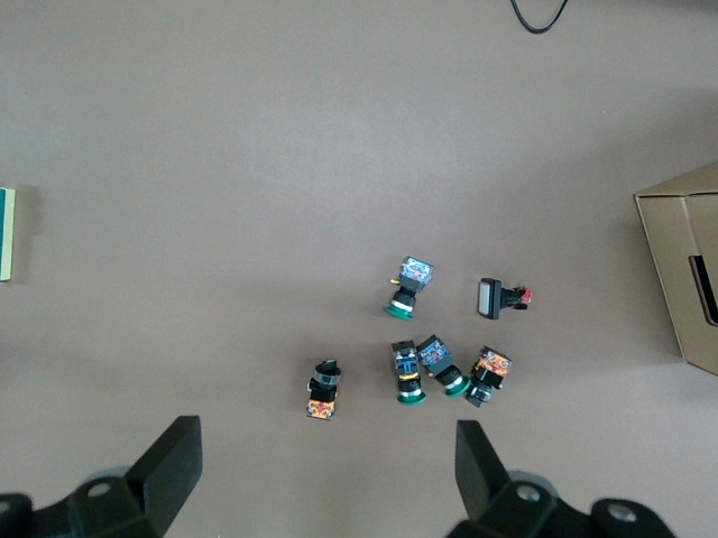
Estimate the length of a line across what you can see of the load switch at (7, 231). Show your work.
Physical size ≈ 12.3 cm
Opposite edges: (7, 188), (7, 281)
Apparent size = 281 − 188 = 93 px
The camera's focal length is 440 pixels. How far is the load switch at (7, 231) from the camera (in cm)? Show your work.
Distance from the camera = focal length × physical size ÷ apparent size = 440 × 12.3 ÷ 93 = 58.2 cm
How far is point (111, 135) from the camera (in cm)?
55.2
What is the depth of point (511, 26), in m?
0.539
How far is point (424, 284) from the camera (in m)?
0.556
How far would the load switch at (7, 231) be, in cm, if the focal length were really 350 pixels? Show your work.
Distance from the camera = focal length × physical size ÷ apparent size = 350 × 12.3 ÷ 93 = 46.3 cm
